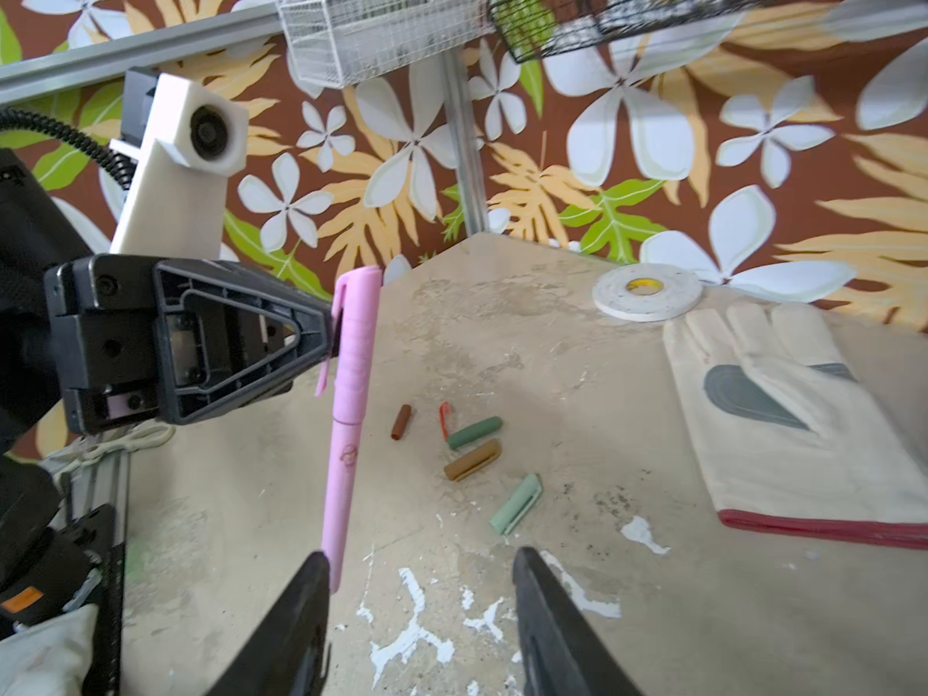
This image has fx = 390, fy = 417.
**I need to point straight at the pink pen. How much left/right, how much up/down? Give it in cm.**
2 cm left and 4 cm up

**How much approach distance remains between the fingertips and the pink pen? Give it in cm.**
8 cm

